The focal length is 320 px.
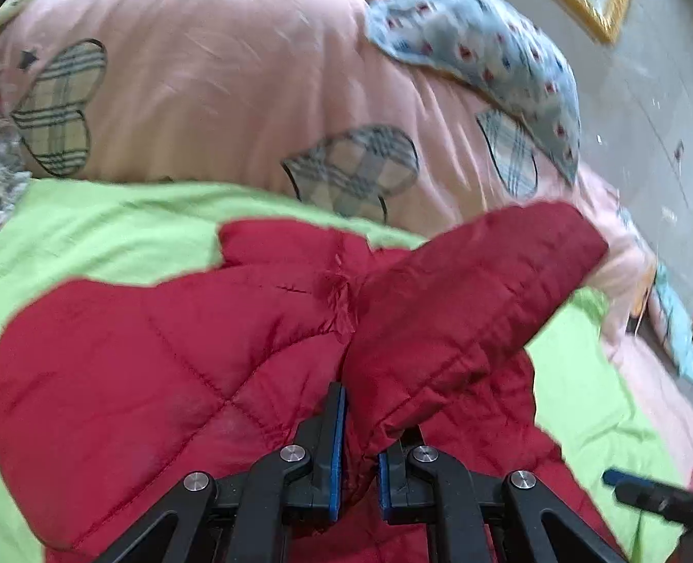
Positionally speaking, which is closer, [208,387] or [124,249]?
[208,387]

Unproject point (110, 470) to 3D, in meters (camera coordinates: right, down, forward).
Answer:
(-0.111, 0.084, 0.097)

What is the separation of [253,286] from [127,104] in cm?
40.8

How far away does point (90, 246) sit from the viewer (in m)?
0.27

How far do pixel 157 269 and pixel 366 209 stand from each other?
0.31 meters

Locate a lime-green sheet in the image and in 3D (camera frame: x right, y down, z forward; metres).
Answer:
[97, 227], at (-0.294, -0.070, 0.289)

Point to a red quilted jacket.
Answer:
(148, 361)

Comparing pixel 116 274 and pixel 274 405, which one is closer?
pixel 274 405

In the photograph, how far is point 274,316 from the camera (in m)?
0.17

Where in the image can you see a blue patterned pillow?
[481,48]

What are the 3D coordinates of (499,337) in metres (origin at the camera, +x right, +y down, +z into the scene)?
(0.049, 0.017, 0.093)

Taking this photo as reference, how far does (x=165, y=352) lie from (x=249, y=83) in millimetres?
379

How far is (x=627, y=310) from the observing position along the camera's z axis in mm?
467

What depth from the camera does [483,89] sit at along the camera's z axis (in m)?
0.43

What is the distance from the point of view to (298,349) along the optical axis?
0.15 meters

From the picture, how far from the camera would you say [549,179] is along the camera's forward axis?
1.571 ft

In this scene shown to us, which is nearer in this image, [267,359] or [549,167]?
[267,359]

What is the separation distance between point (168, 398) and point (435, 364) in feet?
0.42

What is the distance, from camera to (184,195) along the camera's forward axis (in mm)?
367

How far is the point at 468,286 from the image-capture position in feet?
0.34
